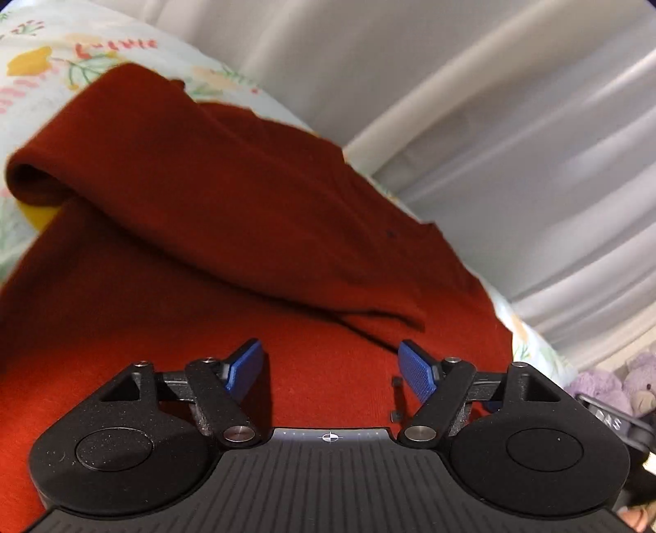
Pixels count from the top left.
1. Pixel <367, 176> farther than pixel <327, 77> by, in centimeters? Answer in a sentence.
The depth gap between pixel <327, 77> and the farther pixel <367, 176> is 5.9cm.
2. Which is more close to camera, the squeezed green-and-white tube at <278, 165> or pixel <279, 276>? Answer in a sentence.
This image doesn't seem to have a squeezed green-and-white tube in it.
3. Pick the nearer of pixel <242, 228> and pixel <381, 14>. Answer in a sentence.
Checking pixel <242, 228> against pixel <381, 14>, the one with less depth is pixel <242, 228>.
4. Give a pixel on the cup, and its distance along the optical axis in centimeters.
I can't spot any cup.
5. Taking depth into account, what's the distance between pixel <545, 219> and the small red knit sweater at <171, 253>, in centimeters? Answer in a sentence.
The estimated distance from the small red knit sweater at <171, 253> to pixel <545, 219> is 54.2cm.
